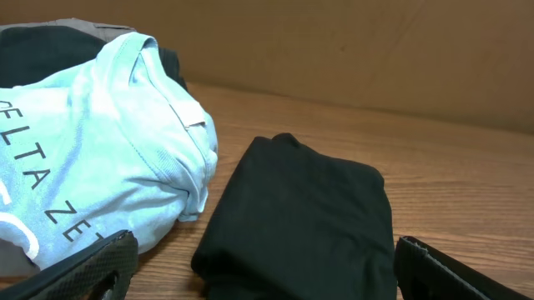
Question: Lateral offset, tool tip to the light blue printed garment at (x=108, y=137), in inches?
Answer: Probably 4.6 in left.

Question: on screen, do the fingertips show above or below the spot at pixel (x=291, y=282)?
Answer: The fingertips appear above the spot at pixel (x=291, y=282) in the image.

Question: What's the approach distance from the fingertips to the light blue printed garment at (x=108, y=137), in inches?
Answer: Estimated 4.4 in.

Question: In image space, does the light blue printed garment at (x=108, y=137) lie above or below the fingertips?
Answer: The light blue printed garment at (x=108, y=137) appears above the fingertips in the image.

